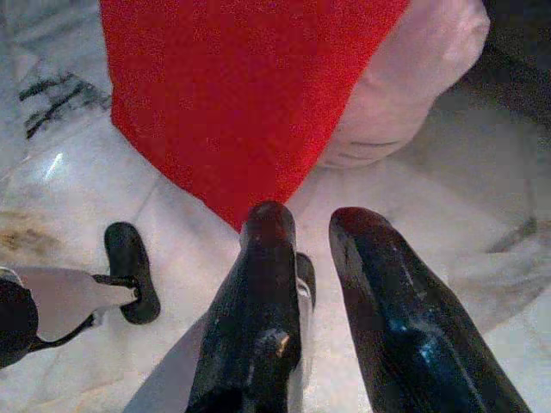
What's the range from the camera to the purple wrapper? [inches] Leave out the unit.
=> purple wrapper not visible
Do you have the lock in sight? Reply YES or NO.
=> NO
Can you tell how far the pale pink cushion is from the camera? [inches] Leave out the unit.
=> 15.5
